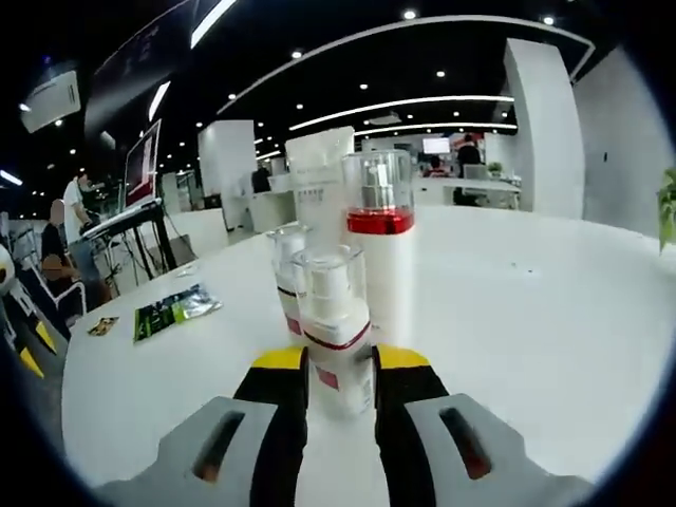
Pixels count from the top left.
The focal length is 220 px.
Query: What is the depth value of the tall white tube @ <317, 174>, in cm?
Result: Approximately 14.5 cm.
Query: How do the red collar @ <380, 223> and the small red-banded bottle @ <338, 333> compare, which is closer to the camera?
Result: Going with the small red-banded bottle.
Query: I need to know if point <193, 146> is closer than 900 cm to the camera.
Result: yes
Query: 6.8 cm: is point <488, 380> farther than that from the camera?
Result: yes
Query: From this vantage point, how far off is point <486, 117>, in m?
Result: That's 3.961 m.
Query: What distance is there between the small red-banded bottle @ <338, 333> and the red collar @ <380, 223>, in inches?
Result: The distance is about 2.5 in.
